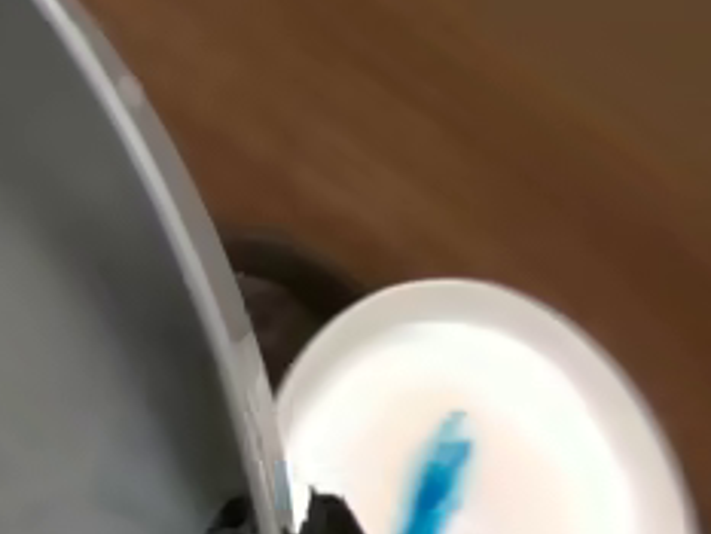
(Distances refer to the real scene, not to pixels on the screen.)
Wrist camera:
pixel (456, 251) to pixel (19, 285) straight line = 359 mm.
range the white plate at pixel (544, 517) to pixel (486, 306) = 83 mm.
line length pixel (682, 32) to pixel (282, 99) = 220 mm.
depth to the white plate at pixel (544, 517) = 396 mm.
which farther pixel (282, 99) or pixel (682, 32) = Pixel (682, 32).
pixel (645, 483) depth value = 421 mm.
